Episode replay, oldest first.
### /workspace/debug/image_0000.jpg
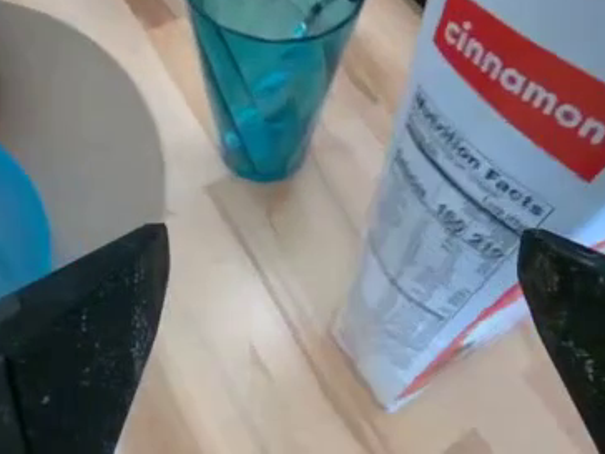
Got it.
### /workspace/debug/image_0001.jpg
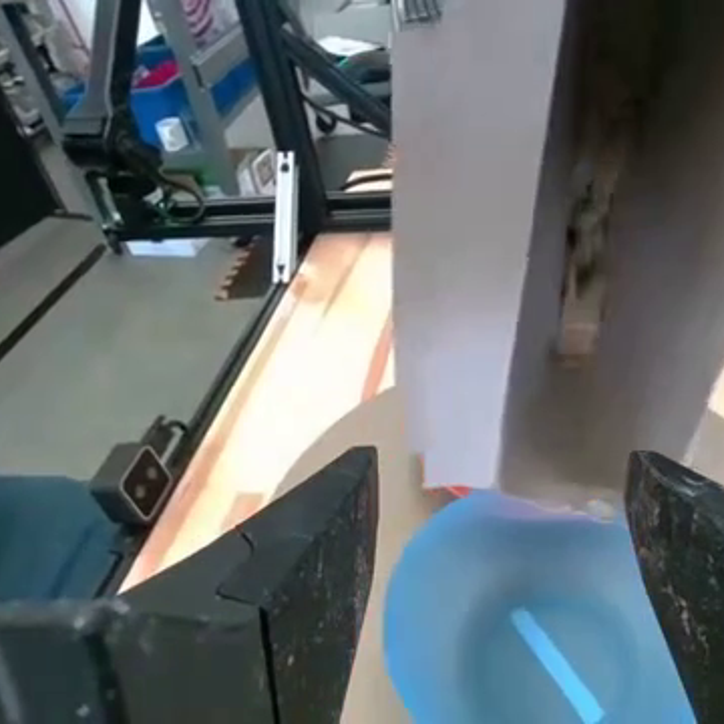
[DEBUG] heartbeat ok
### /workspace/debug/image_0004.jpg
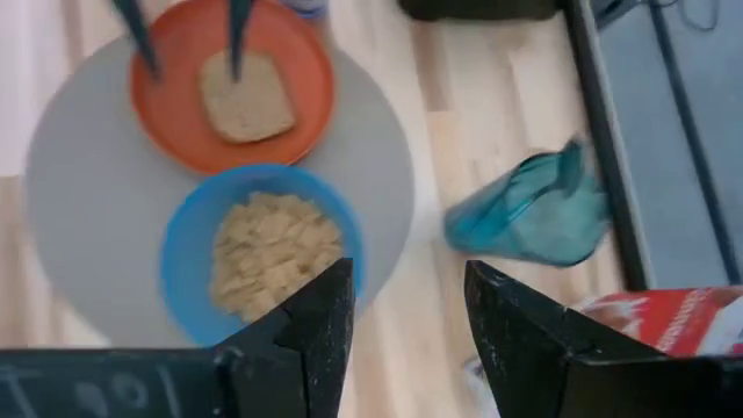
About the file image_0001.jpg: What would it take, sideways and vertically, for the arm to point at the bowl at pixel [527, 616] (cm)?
right: 3.9, then down: 23.0
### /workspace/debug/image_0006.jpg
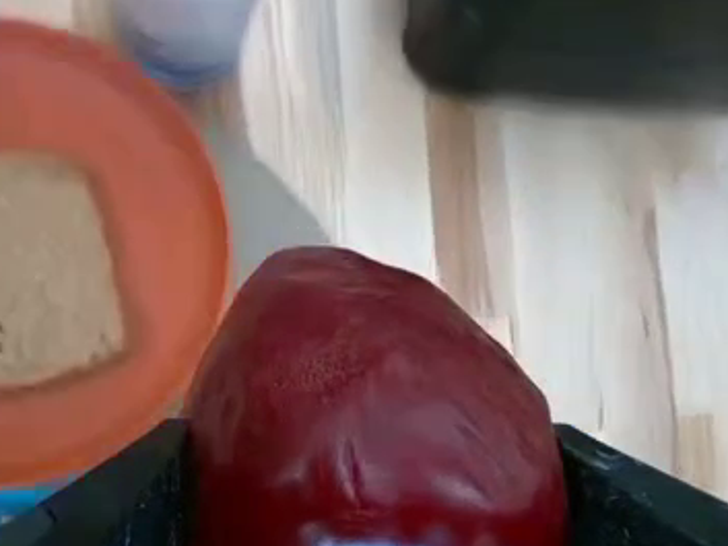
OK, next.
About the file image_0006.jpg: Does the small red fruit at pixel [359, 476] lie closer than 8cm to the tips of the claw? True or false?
True
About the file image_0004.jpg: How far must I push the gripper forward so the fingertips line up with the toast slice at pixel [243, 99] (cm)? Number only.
30.7
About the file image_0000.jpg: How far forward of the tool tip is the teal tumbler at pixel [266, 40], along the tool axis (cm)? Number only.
14.8
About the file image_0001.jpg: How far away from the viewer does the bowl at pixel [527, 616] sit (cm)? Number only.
40.1
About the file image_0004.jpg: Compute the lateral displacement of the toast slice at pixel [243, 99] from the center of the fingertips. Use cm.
left: 15.0
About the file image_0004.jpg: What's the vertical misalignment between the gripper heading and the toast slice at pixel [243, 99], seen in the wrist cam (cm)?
up: 2.9
